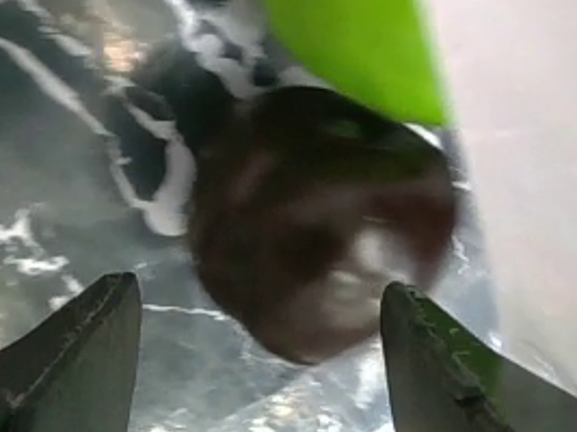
Find out if the surface at 189,3 is farther than 8 cm from the camera
Answer yes or no.
Answer:
yes
Find out if the surface at 284,318 is farther than 50 cm from the camera
Answer yes or no.
Answer:
no
Find out if the surface at 316,340 is farther than 50 cm from the camera
Answer yes or no.
Answer:
no
Find out if the surface at 72,57 is farther than 15 cm from the camera
Answer yes or no.
Answer:
yes
Find out if the surface at 314,266 is farther than 40 cm from the camera
Answer yes or no.
Answer:
no
Find out if the surface at 3,74 is farther than 8 cm from the camera
Answer yes or no.
Answer:
yes
